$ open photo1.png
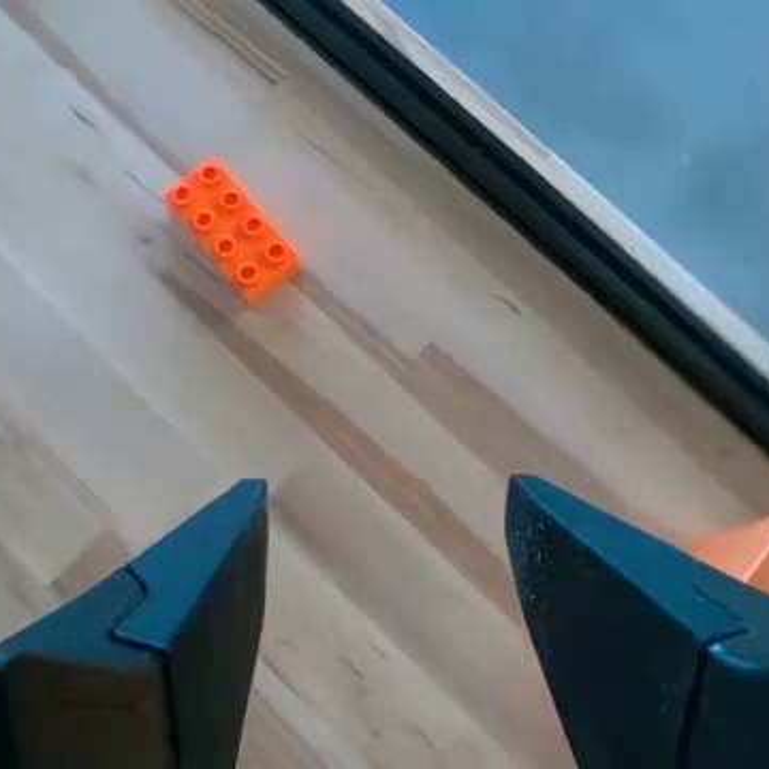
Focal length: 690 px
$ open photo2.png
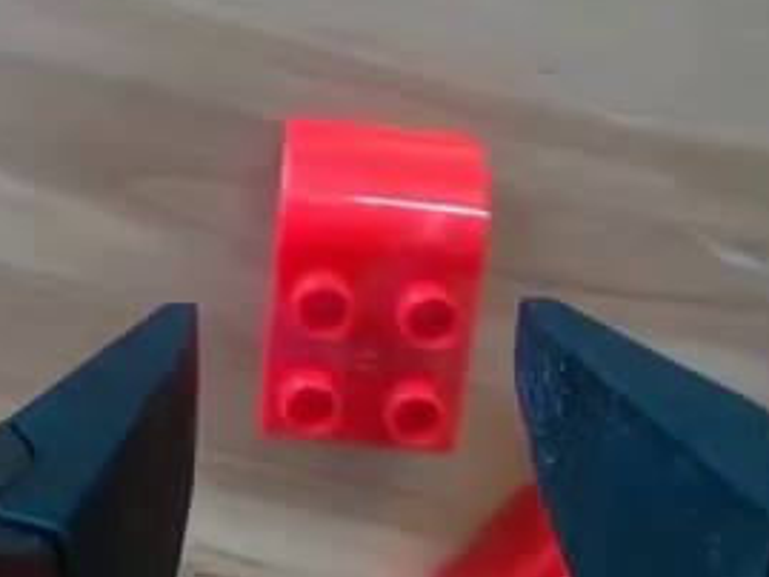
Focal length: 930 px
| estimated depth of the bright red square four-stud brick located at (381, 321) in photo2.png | 14 cm. |
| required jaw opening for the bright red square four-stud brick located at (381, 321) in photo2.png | 3 cm. |
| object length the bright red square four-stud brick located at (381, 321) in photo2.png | 5 cm. |
